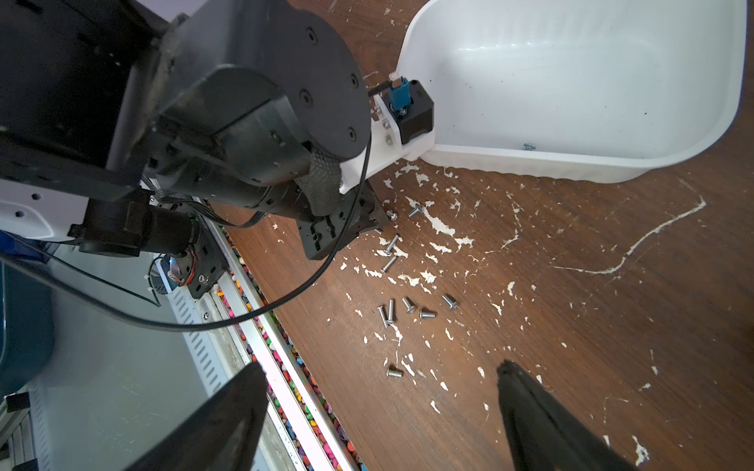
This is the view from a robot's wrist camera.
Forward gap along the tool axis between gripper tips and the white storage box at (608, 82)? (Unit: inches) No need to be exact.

Looks like 9in.

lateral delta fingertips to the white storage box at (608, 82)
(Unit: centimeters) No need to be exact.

Best guess: 22cm to the right.

